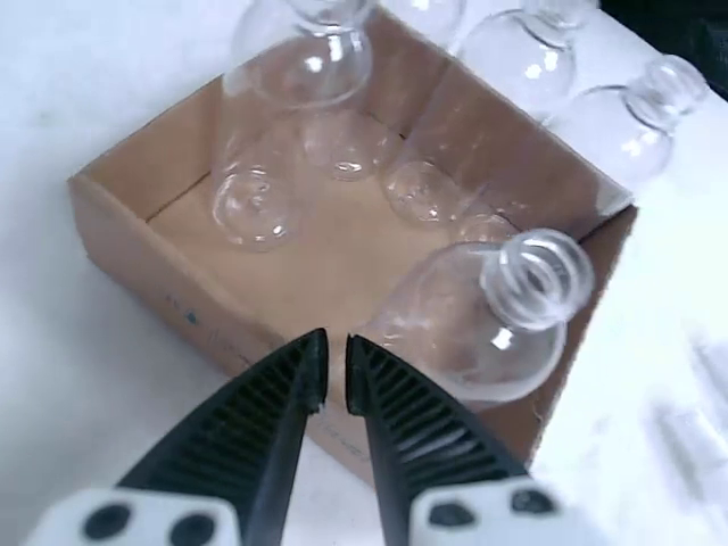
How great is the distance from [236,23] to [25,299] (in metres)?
0.184

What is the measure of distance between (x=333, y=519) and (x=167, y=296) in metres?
0.098

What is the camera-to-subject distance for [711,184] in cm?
35.2

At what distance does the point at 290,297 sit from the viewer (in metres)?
0.221

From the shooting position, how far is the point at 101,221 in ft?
0.543

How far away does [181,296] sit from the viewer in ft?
0.550

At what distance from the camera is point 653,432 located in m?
0.244

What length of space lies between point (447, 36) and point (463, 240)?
0.096 metres

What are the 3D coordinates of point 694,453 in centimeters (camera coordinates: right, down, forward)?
(14.9, 8.4, 24.0)

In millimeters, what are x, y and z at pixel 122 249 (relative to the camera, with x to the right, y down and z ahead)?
(-84, -8, 172)

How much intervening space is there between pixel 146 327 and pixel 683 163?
350mm

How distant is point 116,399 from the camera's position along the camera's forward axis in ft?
0.599

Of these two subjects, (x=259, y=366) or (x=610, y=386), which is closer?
(x=259, y=366)

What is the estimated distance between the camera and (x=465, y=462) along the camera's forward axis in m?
0.088

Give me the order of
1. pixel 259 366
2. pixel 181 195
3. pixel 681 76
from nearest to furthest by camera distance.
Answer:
pixel 259 366 → pixel 681 76 → pixel 181 195

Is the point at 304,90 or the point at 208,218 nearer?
the point at 304,90

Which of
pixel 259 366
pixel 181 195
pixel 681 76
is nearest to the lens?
pixel 259 366

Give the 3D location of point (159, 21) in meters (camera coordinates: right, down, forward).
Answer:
(-0.112, -0.132, 0.268)

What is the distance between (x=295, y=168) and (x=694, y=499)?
0.241 m

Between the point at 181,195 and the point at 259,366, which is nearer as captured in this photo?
the point at 259,366

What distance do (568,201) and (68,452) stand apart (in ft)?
0.692

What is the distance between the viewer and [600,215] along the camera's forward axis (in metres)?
0.217

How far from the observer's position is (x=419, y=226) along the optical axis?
254 mm
